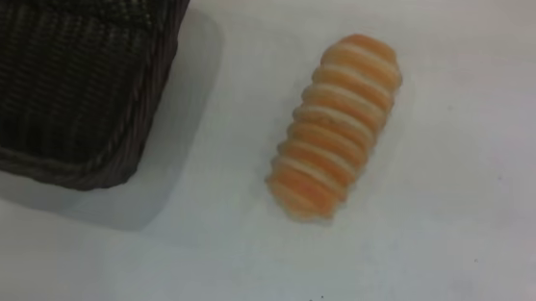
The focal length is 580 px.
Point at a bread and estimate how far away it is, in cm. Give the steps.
Location: (337, 124)
Endpoints: (295, 109), (373, 147)
Apparent size = √((373 − 295)² + (147 − 109)²) = 87 px
True size ≈ 6.3 cm
Distance = focal length × true size ÷ apparent size = 580 × 6.3 ÷ 87 = 42.0 cm
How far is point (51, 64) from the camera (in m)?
0.492
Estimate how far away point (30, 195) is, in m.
0.472
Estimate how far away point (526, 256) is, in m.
0.415
